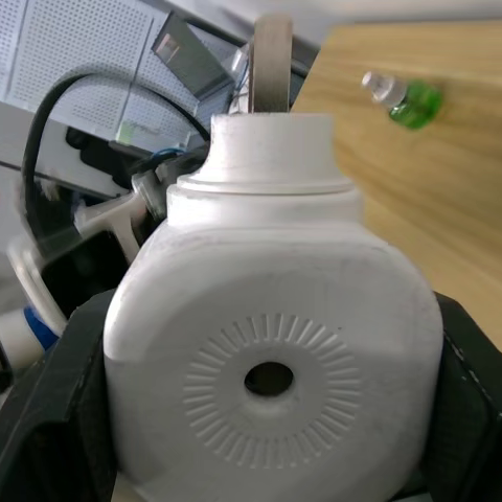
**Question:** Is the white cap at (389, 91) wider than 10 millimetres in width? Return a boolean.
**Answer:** true

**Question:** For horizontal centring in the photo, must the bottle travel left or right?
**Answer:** left

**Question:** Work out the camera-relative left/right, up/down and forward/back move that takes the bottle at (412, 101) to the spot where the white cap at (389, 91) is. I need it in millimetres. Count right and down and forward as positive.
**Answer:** (-26, -8, -7)

